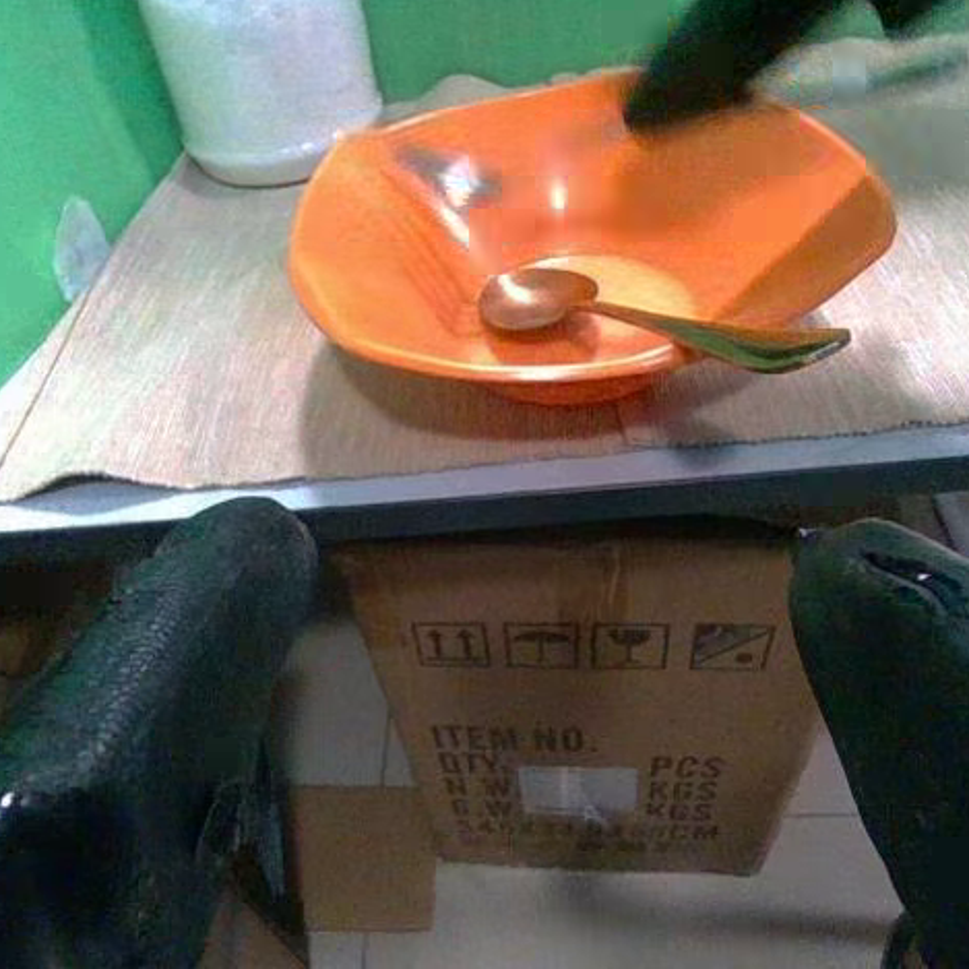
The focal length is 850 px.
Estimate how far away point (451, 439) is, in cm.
27.9
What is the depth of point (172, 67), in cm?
38.3
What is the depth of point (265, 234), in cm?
38.2
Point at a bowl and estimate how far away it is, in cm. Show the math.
Pixel: (742, 215)
Edge pixels: (303, 304), (875, 177)
Apparent size = √((875 - 303)² + (304 - 177)²) = 586 px
Actual size ≈ 18.3 cm
Depth = focal length × actual size / apparent size = 850 × 18.3 / 586 = 26.5 cm
